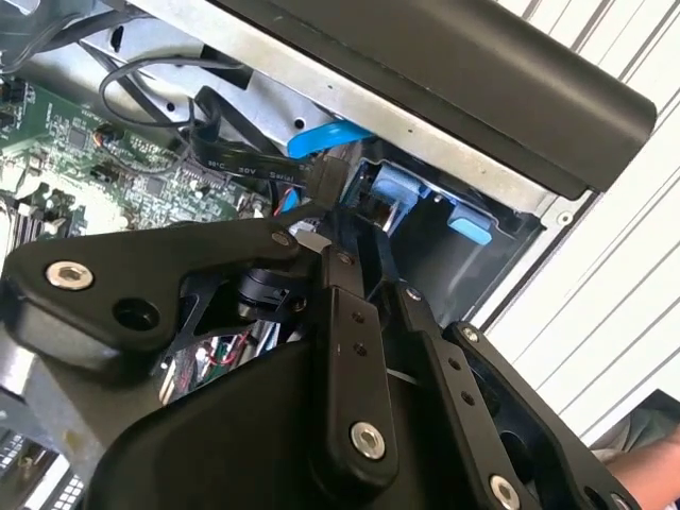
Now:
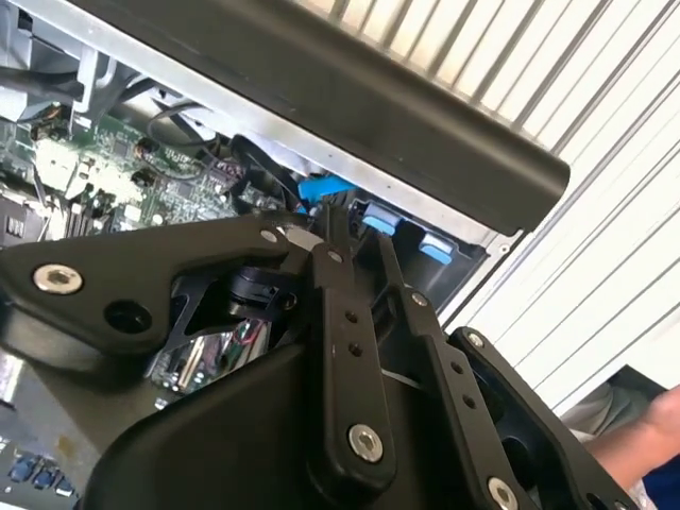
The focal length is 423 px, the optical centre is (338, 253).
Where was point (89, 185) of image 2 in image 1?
[44, 184]
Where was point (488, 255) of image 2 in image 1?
[543, 228]
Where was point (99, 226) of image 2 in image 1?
[51, 231]
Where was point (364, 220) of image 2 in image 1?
[376, 187]
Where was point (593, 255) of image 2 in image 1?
[625, 256]
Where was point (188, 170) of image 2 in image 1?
[158, 162]
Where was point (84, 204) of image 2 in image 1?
[35, 205]
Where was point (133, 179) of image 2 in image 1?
[92, 173]
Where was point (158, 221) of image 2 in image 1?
[123, 225]
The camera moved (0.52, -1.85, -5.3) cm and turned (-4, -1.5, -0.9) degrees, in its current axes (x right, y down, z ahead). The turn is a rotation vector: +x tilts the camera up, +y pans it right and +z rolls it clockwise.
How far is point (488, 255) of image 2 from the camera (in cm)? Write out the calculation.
Match in image 1: (543, 228)
Lens distortion: small
Without the rotation = (543, 228) rotated by (4, 1.5, 0.9) degrees = (559, 201)
Parallax in x = 559 - 488 = 71 px
Pixels from centre = 559 - 338 = 221 px
Depth = (focal length * move right - pixels from centre * move ahead) / parallax = (423 * 0.52 - 221 * (-5.3)) / 71 = (219.96 - (-1171.3)) / 71 = 1391.26 / 71 = 19.6 cm
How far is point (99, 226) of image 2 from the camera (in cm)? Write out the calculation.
Match in image 1: (51, 231)
Lens distortion: small
Without the rotation = (51, 231) rotated by (4, 1.5, 0.9) degrees = (66, 197)
Parallax in x = 66 - 99 = -33 px
Pixels from centre = 66 - 338 = -272 px
Depth = (focal length * move right - pixels from centre * move ahead) / parallax = (423 * 0.52 - (-272) * (-5.3)) / (-33) = (219.96 - 1441.6) / (-33) = -1221.64 / (-33) = 37.0 cm
